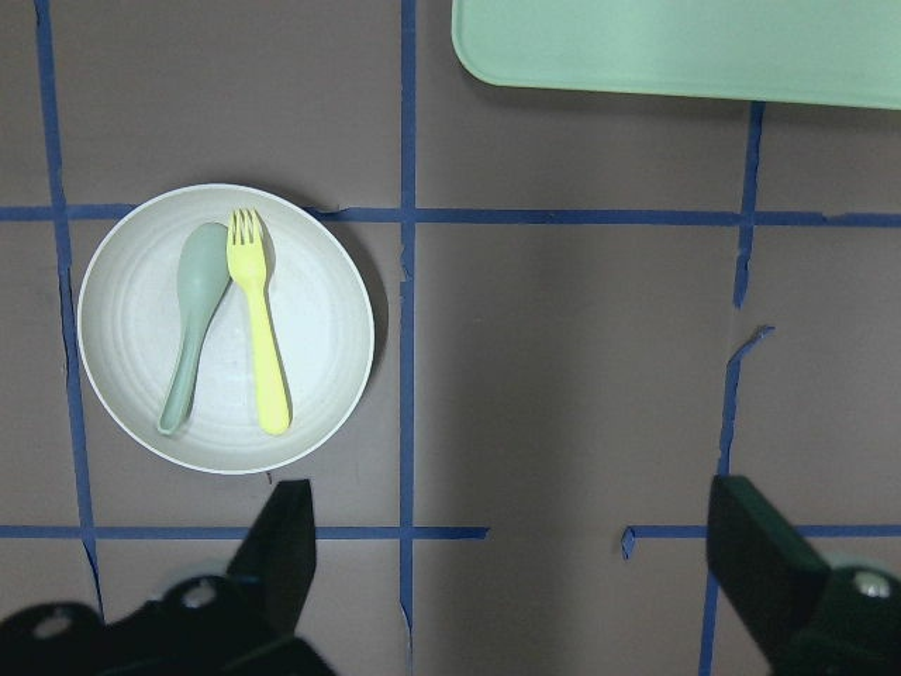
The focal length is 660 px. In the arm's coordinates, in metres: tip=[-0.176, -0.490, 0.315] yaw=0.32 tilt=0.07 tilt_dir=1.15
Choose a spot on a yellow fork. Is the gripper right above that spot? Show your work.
Yellow fork: at (245, 254)
Where the gripper would land: (466, 322)
Error right in the picture ~ -0.149 m
Error up in the picture ~ 0.050 m
Picture right, in the arm's axes = (cos(yaw), sin(yaw)) = (cos(0.32), sin(0.32)) = (0.949, 0.315)
Picture up, in the arm's axes = (-sin(yaw), cos(yaw)) = (-0.315, 0.949)
Move = error right * picture right + error up * picture up = -0.149 * (0.949, 0.315) + 0.050 * (-0.315, 0.949) = (-0.157, 0.001) m
Target = tip + move = (-0.176, -0.490) + (-0.157, 0.001) = (-0.333, -0.489) m
Length of the move = sqrt((-0.157)**2 + 0.001**2) = 0.157 m
Lined up (within 0.02 m)? 0.157 >= 0.02, so no
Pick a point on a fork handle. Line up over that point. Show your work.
Fork handle: at (273, 414)
Where the gripper would land: (466, 322)
Error right in the picture ~ -0.138 m
Error up in the picture ~ -0.063 m
Picture right, in the arm's axes = (cos(yaw), sin(yaw)) = (cos(0.32), sin(0.32)) = (0.949, 0.315)
Picture up, in the arm's axes = (-sin(yaw), cos(yaw)) = (-0.315, 0.949)
Move = error right * picture right + error up * picture up = -0.138 * (0.949, 0.315) + (-0.063) * (-0.315, 0.949) = (-0.111, -0.103) m
Target = tip + move = (-0.176, -0.490) + (-0.111, -0.103) = (-0.287, -0.593) m
Length of the move = sqrt((-0.111)**2 + (-0.103)**2) = 0.151 m
Lined up already (within 0.02 m)? 0.151 >= 0.02, so no
